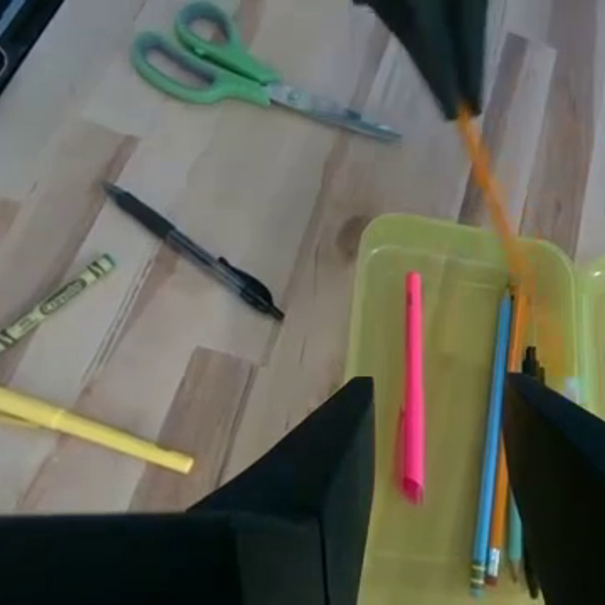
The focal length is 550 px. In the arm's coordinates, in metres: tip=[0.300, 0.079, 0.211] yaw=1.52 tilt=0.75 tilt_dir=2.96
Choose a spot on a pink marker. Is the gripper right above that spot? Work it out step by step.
Pink marker: pixel (412, 378)
Spot straight below the gripper: (354, 474)
Error right in the picture: about 0.032 m
Error up in the picture: about 0.054 m
Picture right, in the arm's axes = (cos(yaw), sin(yaw)) = (cos(1.52), sin(1.52)) = (0.051, 0.999)
Picture up, in the arm's axes = (-sin(yaw), cos(yaw)) = (-0.999, 0.051)
Move = error right * picture right + error up * picture up = 0.032 * (0.051, 0.999) + 0.054 * (-0.999, 0.051) = (-0.052, 0.035) m
New position = tip + move = (0.300, 0.079) + (-0.052, 0.035) = (0.248, 0.114) m
Length of the move = sqrt((-0.052)^2 + 0.035^2) = 0.063 m
Lined up (within 0.02 m)? 0.063 >= 0.02, so no
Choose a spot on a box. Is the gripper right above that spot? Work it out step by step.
Box: pixel (449, 311)
Spot straight below the gripper: (354, 474)
Error right in the picture: about 0.059 m
Error up in the picture: about 0.102 m
Picture right, in the arm's axes = (cos(yaw), sin(yaw)) = (cos(1.52), sin(1.52)) = (0.051, 0.999)
Picture up, in the arm's axes = (-sin(yaw), cos(yaw)) = (-0.999, 0.051)
Move = error right * picture right + error up * picture up = 0.059 * (0.051, 0.999) + 0.102 * (-0.999, 0.051) = (-0.099, 0.064) m
New position = tip + move = (0.300, 0.079) + (-0.099, 0.064) = (0.201, 0.143) m
Length of the move = sqrt((-0.099)^2 + 0.064^2) = 0.118 m
Lined up (within 0.02 m)? 0.118 >= 0.02, so no
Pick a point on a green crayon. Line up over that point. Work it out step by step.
Green crayon: pixel (44, 311)
Spot straight below the gripper: (354, 474)
Error right in the picture: about -0.182 m
Error up in the picture: about 0.085 m
Picture right, in the arm's axes = (cos(yaw), sin(yaw)) = (cos(1.52), sin(1.52)) = (0.051, 0.999)
Picture up, in the arm's axes = (-sin(yaw), cos(yaw)) = (-0.999, 0.051)
Move = error right * picture right + error up * picture up = -0.182 * (0.051, 0.999) + 0.085 * (-0.999, 0.051) = (-0.094, -0.177) m
New position = tip + move = (0.300, 0.079) + (-0.094, -0.177) = (0.206, -0.098) m
Length of the move = sqrt((-0.094)^2 + (-0.177)^2) = 0.200 m
Already lined up (within 0.02 m)? 0.200 >= 0.02, so no
